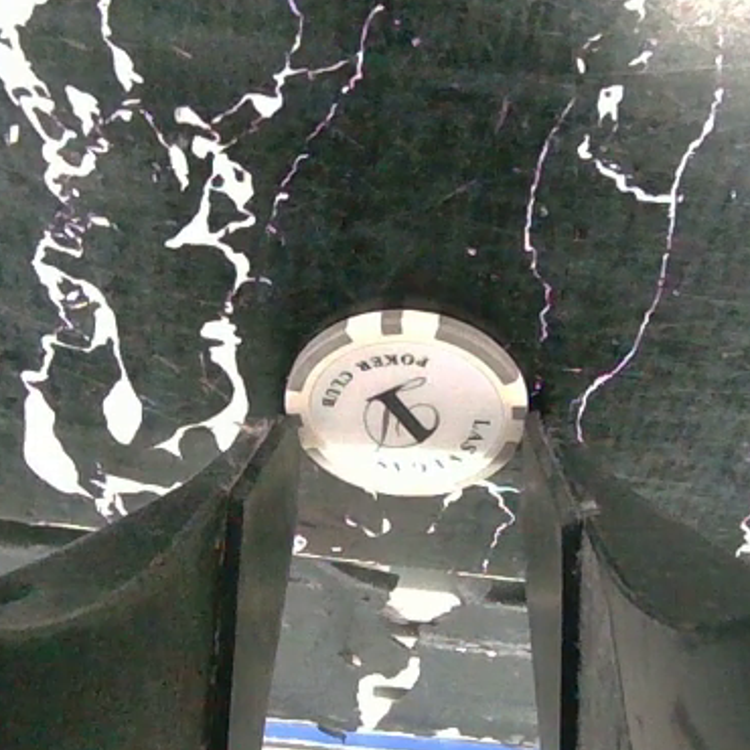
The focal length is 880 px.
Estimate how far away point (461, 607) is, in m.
0.187
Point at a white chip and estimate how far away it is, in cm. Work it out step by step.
Position in the image: (406, 398)
Endpoints: (284, 403), (526, 403)
Size in the image = 526 - 284 = 242 px
True size: about 3.9 cm
Depth = focal length * true size / size in the image = 880 * 3.9 / 242 = 14.2 cm
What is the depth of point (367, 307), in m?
0.135
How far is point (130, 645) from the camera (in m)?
0.065
